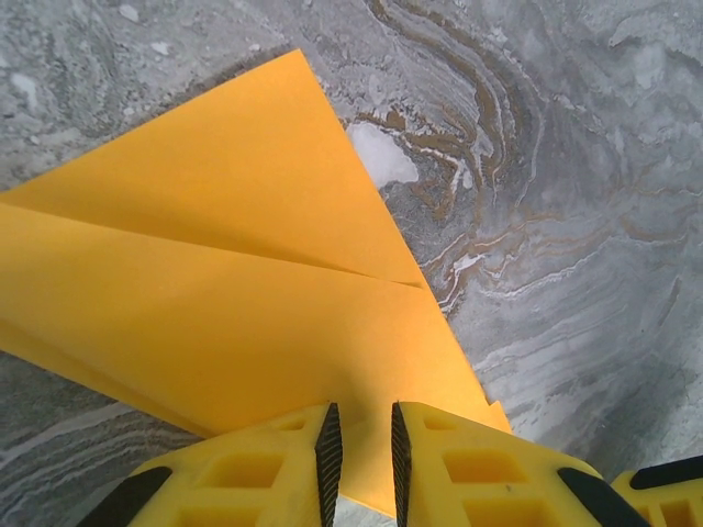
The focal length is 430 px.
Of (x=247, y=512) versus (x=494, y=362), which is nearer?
(x=247, y=512)

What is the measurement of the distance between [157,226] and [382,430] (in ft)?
0.219

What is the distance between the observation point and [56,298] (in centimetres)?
6.7

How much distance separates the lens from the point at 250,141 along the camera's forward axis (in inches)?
3.26

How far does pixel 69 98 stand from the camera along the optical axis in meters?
0.069

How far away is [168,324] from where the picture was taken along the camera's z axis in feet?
0.250

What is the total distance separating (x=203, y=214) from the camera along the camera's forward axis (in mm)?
79

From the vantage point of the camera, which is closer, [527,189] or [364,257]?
[364,257]

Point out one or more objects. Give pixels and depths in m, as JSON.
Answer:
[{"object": "folded paper", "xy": [242, 286], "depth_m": 0.083}]

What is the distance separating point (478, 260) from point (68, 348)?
3.71 inches

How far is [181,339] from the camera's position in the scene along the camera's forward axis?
0.077 m

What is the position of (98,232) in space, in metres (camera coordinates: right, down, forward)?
(-0.042, -0.005, 0.070)

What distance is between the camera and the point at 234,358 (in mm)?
82

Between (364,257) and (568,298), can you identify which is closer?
(364,257)

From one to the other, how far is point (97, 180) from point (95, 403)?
0.037 m

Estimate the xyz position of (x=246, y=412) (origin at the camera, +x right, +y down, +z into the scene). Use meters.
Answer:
(-0.022, 0.029, 0.085)

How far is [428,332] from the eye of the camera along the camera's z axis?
0.350ft

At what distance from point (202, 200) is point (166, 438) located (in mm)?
44
